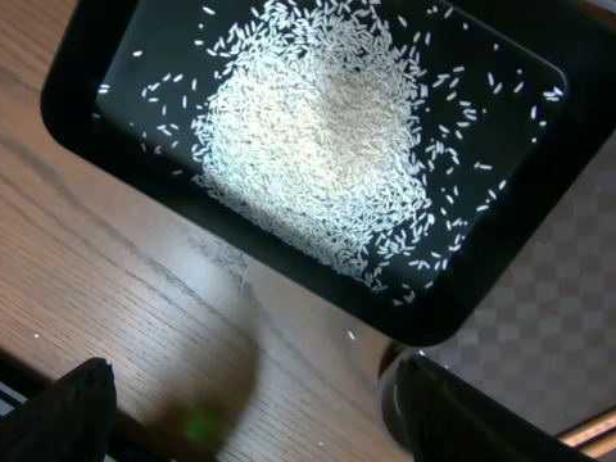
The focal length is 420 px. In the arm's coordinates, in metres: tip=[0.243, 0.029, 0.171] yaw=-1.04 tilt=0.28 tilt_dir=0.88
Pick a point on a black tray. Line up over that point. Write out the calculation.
Black tray: at (584, 58)
Going straight down, the gripper lands at: (277, 231)
Error right in the image ~ 0.159 m
Error up in the image ~ 0.101 m
Image right, in the arm's axes = (cos(yaw), sin(yaw)) = (cos(-1.04), sin(-1.04)) = (0.506, -0.862)
Image up, in the arm's axes = (-sin(yaw), cos(yaw)) = (0.862, 0.506)
Move = error right * image right + error up * image up = 0.159 * (0.506, -0.862) + 0.101 * (0.862, 0.506) = (0.168, -0.086) m
New position = tip + move = (0.243, 0.029) + (0.168, -0.086) = (0.411, -0.057) m
Distance to move = sqrt(0.168**2 + (-0.086)**2) = 0.189 m
Already lined up (within 0.02 m)? 0.189 >= 0.02, so no
